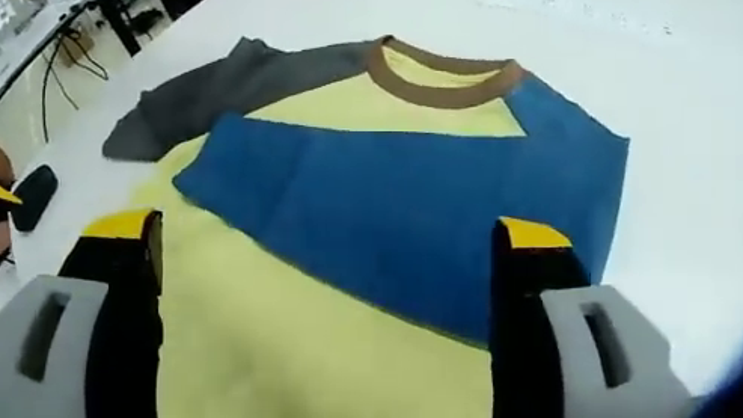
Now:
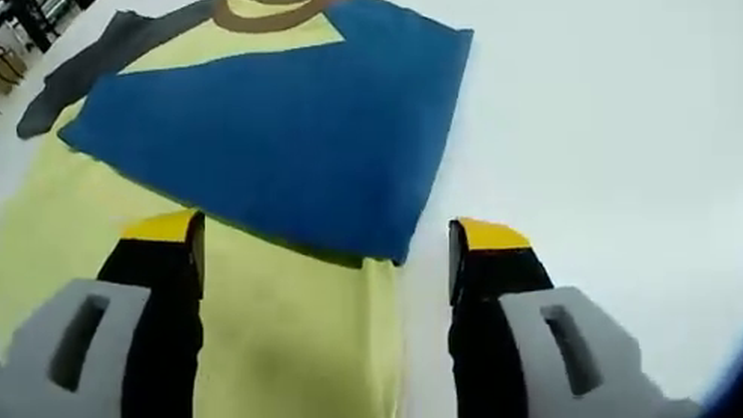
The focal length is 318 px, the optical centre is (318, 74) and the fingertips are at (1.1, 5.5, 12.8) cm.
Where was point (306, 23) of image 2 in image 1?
[483, 106]
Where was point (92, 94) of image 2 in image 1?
[214, 135]
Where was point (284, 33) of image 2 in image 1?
[457, 113]
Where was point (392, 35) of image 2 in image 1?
[568, 136]
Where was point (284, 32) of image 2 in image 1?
[456, 112]
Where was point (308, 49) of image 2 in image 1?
[487, 139]
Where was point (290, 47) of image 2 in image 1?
[466, 133]
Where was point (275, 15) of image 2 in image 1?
[445, 88]
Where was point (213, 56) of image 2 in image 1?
[374, 125]
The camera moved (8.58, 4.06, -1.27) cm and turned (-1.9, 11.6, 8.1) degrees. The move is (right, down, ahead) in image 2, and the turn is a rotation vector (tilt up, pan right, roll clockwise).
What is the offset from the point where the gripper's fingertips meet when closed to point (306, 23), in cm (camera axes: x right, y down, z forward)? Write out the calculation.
In image 1: (483, 106)
Lens distortion: too large to triangulate
Estimated depth ~ 24.0 cm
Right of the camera = (x - centre x) * depth / focal length = (306 - 318) * 24.0 / 318 = -0.9 cm
Down from the camera = (y - centre y) * depth / focal length = (23 - 74) * 24.0 / 318 = -3.8 cm
From the fingertips = (right, down, depth) - fingertips = (-0.9, -3.8, 24.0) - (1.1, 5.5, 12.8) = (-2.0, -9.3, 11.2) cm
Would closing now pinch that exact spot? no
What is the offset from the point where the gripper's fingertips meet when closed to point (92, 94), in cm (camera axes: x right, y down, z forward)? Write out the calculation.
In image 1: (214, 135)
Lens distortion: too large to triangulate
Estimated depth ~ 25.3 cm
Right of the camera ~ -22.1 cm
Down from the camera ~ 2.0 cm
From the fingertips = (right, down, depth) - fingertips = (-22.1, 2.0, 25.3) - (1.1, 5.5, 12.8) = (-23.2, -3.5, 12.5) cm
Would closing now pinch that exact spot? no
